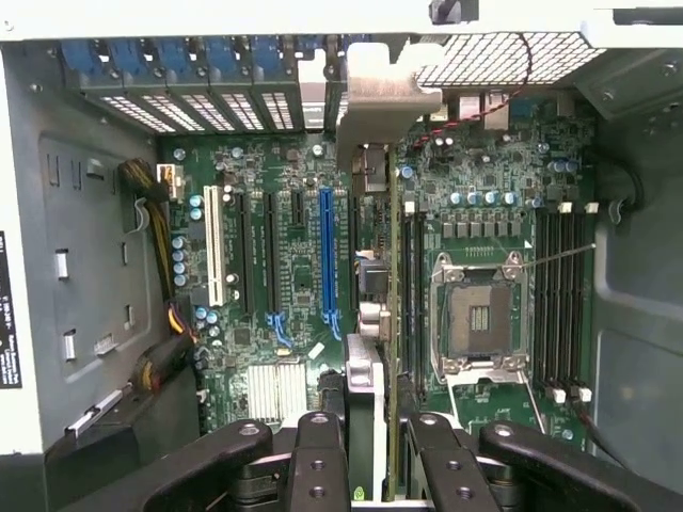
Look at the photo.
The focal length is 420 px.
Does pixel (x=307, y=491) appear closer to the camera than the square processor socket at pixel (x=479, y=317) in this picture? Yes.
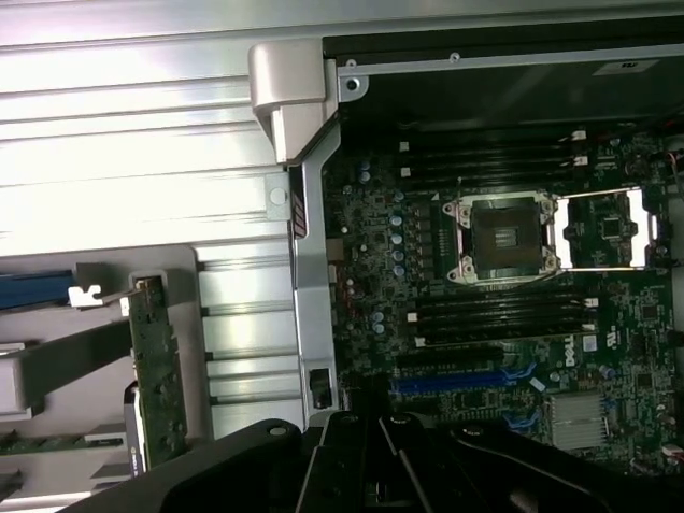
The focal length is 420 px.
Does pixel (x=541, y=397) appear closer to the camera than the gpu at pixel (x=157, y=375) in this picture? No.
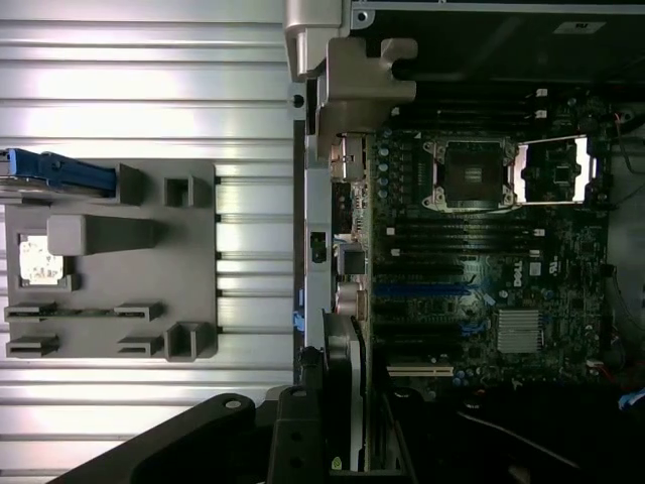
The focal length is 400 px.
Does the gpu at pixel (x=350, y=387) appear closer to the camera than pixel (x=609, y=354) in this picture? Yes.
